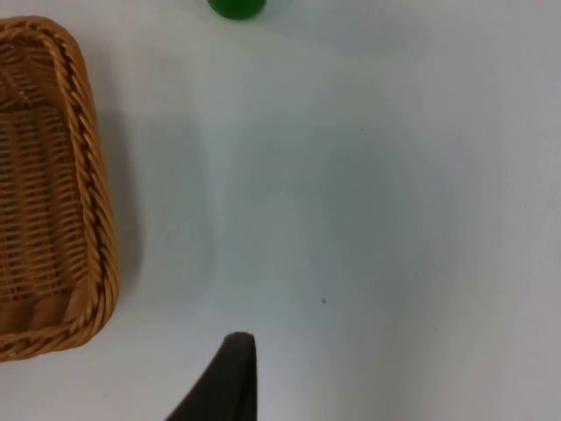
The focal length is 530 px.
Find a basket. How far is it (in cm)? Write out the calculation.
Location: (88, 202)
Endpoints: (59, 25), (59, 350)
Size in pixels = 350 − 25 = 325 px
True size ≈ 18.7 cm
Distance = focal length × true size ÷ size in pixels = 530 × 18.7 ÷ 325 = 30.5 cm
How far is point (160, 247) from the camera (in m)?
0.360
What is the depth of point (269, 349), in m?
0.346
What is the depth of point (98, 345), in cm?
34.9
